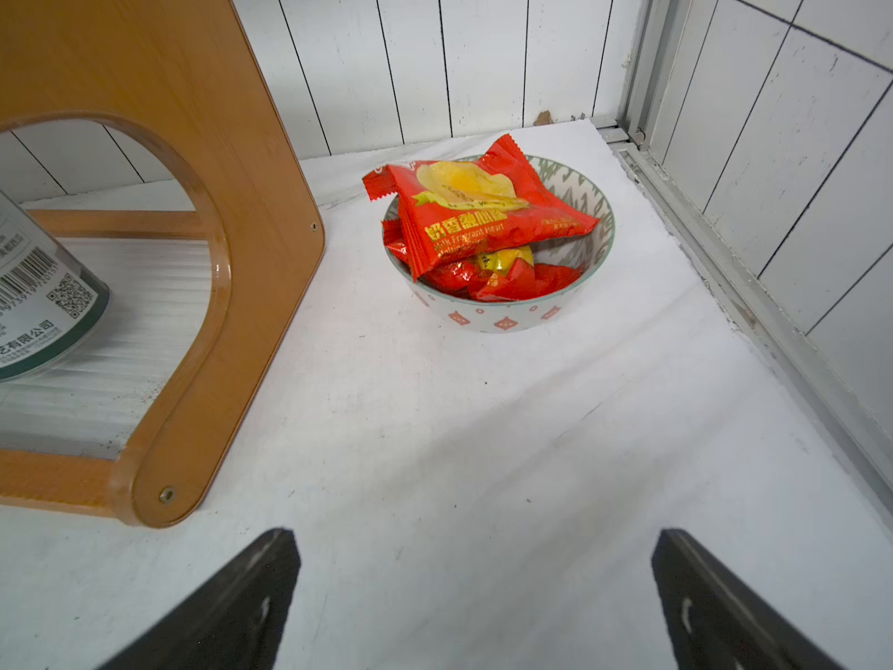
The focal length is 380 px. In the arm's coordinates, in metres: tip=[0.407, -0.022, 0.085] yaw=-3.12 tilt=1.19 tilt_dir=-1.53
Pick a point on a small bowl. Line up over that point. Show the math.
Small bowl: at (577, 252)
Spot straight below the gripper: (488, 597)
Gap right in the picture ~ 0.052 m
Gap up in the picture ~ 0.144 m
Picture right, in the arm's axes = (cos(yaw), sin(yaw)) = (cos(-3.12), sin(-3.12)) = (-1.000, -0.022)
Picture up, in the arm's axes = (-sin(yaw), cos(yaw)) = (0.022, -1.000)
Move = gap right * picture right + gap up * picture up = 0.052 * (-1.000, -0.022) + 0.144 * (0.022, -1.000) = (-0.049, -0.145) m
Target = tip + move = (0.407, -0.022) + (-0.049, -0.145) = (0.358, -0.167) m
Distance to move = sqrt((-0.049)**2 + (-0.145)**2) = 0.153 m
Lined up before moving (within 0.02 m)? 0.153 >= 0.02, so no
